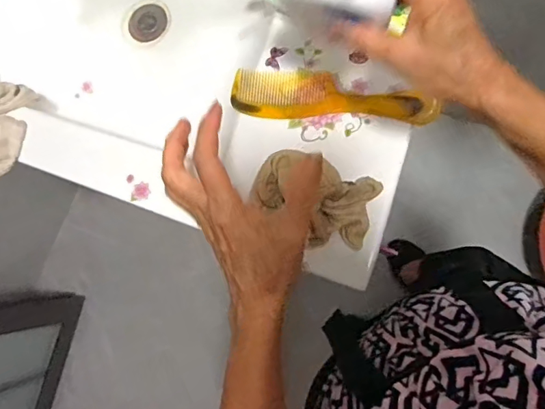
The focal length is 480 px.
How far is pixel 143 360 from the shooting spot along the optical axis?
1.427 metres

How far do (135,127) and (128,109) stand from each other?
4.0 centimetres

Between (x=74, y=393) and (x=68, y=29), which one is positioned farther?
(x=74, y=393)

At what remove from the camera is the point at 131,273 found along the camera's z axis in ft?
4.627

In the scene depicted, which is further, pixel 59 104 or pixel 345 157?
pixel 59 104

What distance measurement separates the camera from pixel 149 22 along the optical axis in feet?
2.220

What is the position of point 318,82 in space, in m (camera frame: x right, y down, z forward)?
(0.046, -0.130, 0.489)

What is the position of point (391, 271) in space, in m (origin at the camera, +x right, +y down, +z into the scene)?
(0.289, 0.152, 1.249)

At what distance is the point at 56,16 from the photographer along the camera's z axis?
2.205 ft

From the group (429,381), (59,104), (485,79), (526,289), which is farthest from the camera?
(59,104)

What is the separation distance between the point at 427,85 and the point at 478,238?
3.250ft

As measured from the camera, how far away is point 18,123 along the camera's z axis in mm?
538

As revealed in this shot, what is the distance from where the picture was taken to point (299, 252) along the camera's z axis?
1.077 feet

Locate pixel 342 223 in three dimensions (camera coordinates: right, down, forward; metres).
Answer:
(0.063, 0.014, 0.460)

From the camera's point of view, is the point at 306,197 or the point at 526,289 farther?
the point at 526,289

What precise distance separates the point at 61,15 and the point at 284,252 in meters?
0.574

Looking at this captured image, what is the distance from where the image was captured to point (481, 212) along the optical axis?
3.883 feet

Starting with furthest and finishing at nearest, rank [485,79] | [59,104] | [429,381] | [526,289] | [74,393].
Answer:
[74,393]
[59,104]
[526,289]
[429,381]
[485,79]

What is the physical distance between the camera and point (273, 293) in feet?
1.098

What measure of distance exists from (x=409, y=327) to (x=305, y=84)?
0.249 meters

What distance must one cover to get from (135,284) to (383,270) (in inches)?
27.38

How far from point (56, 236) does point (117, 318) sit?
28.8 cm

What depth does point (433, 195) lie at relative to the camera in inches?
48.16
